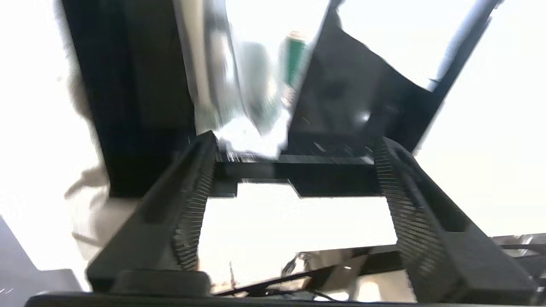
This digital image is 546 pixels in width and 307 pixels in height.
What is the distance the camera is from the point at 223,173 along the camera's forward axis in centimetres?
20.0

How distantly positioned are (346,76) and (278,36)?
0.193ft

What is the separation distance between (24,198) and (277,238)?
22.0cm

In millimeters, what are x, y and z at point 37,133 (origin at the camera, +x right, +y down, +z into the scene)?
(-160, -17, 186)

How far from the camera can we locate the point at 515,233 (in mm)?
377

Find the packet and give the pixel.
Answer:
(251, 106)

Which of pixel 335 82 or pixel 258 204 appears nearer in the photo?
pixel 335 82

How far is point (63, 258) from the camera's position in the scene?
25.7cm

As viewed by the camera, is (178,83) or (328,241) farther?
(328,241)

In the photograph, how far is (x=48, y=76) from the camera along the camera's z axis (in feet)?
0.55

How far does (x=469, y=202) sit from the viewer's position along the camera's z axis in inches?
12.73

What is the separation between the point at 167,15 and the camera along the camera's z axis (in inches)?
6.25

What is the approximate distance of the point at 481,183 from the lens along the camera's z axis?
0.31 m

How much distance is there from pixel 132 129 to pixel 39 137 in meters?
0.06

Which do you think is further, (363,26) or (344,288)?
(344,288)

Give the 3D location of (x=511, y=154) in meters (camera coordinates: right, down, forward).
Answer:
(0.247, -0.004, 0.285)

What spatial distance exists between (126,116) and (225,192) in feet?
0.28

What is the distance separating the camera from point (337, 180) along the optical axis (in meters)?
0.22
